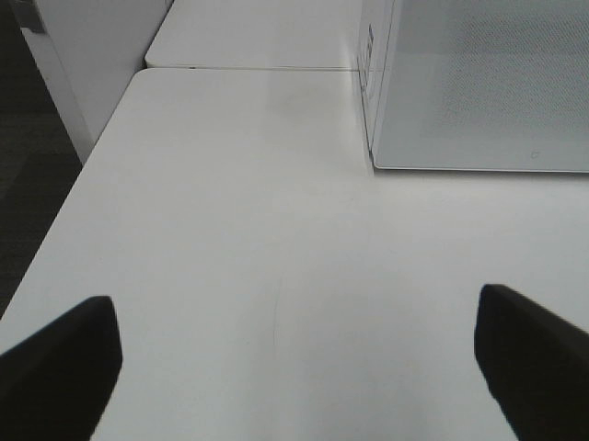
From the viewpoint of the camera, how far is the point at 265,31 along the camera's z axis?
795 mm

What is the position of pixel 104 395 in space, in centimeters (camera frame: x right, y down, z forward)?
(-4.6, 4.7, 11.2)

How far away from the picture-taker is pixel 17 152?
1726mm

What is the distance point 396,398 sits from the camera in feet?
1.183

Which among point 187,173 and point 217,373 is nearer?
point 217,373

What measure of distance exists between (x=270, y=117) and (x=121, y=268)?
287mm

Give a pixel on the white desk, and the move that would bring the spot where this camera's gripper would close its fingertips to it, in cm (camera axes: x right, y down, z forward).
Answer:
(231, 231), offset (-6.5, 0.1, 36.1)

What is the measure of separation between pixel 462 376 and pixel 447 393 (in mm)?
21

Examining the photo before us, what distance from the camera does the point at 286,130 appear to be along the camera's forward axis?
60.2cm

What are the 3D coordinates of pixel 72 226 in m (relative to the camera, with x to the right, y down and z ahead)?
(-0.235, 0.028, 0.488)

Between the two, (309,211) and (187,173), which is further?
(187,173)

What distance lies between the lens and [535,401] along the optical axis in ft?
0.314

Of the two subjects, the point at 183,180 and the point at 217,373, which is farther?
the point at 183,180

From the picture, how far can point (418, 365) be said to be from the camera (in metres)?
0.379

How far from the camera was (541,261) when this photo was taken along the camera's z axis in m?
0.452

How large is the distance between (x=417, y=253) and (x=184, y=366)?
245 mm

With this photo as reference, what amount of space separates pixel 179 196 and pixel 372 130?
230mm

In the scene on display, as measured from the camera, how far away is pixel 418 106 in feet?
1.506
